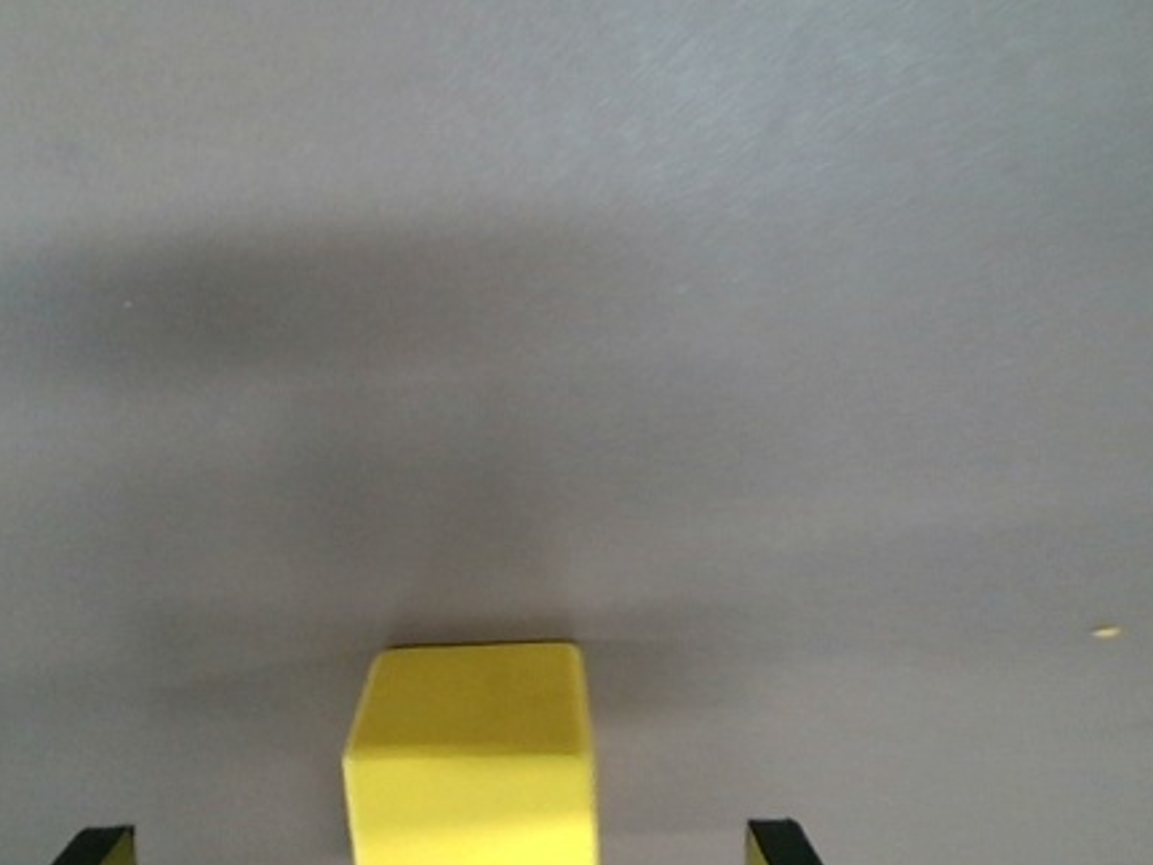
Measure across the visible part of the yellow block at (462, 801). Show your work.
Physical span ≈ 5.0 cm
Endpoints: (349, 807), (594, 795)
Span in pixels = sqrt((594 - 349)^2 + (807 - 795)^2) = 245 px
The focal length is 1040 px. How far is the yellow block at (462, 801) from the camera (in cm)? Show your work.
Depth = focal length * physical span / span in pixels = 1040 * 5.0 / 245 = 21.2 cm
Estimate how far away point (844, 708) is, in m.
0.25
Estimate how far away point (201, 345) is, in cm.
22.9
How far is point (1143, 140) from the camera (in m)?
0.21
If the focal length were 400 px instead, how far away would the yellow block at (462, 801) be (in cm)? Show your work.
Depth = focal length * physical span / span in pixels = 400 * 5.0 / 245 = 8.2 cm
